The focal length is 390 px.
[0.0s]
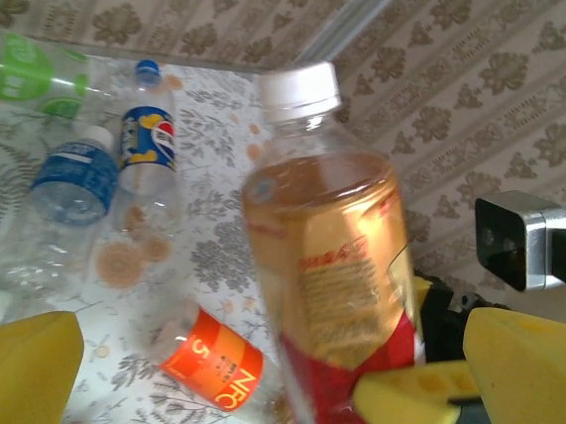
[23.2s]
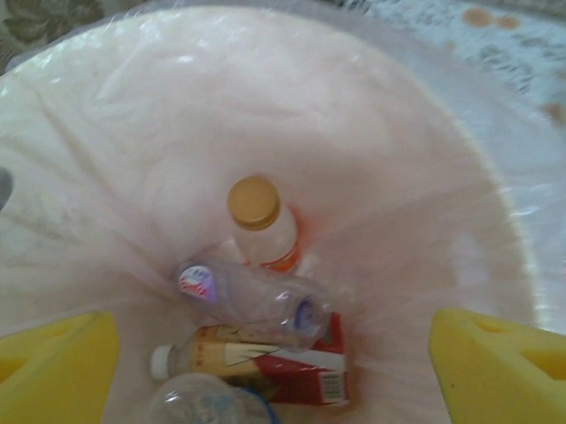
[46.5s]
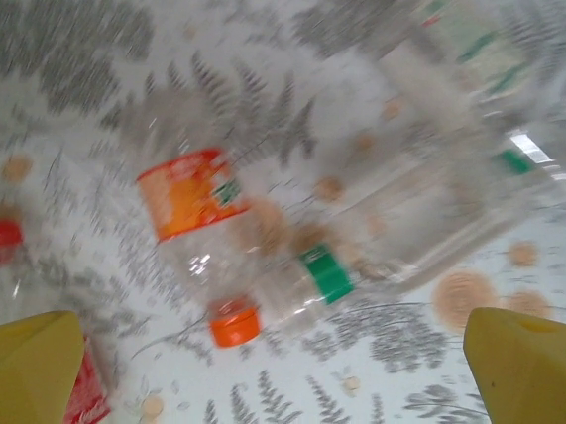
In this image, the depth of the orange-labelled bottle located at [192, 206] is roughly 0.213 metres.
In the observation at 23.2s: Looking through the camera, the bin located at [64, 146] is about 0.230 metres away.
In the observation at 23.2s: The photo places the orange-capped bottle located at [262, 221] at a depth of 0.292 metres.
